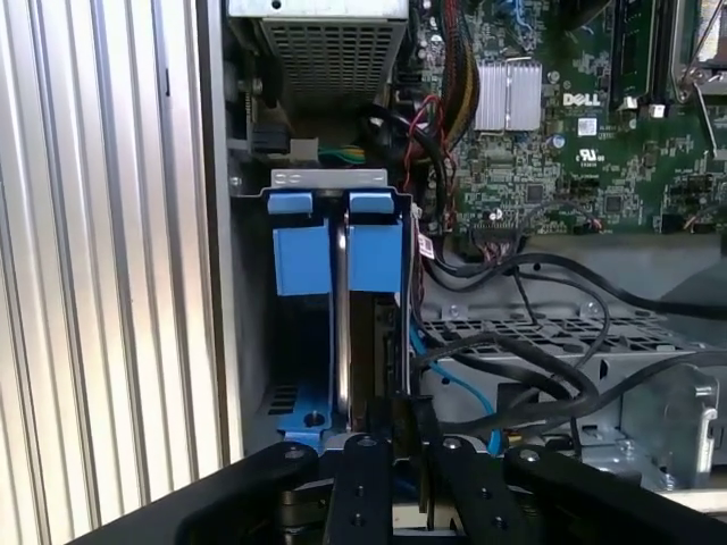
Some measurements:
The distance between the lens and the cage at (545, 334) is 28.6 centimetres.
Of the two, the spot at pixel (475, 293) and the thin silver strip at (342, 329), the farther is the spot at pixel (475, 293).
The spot at pixel (165, 366) sits 33.0 centimetres from the camera.
Measured from the camera, the PSU at (331, 47) is 17.9 centimetres away.
The camera depth at the spot at pixel (683, 81) is 30.4 centimetres.
Of the spot at pixel (448, 522) and the spot at pixel (123, 185), the one nearer the lens is the spot at pixel (448, 522).
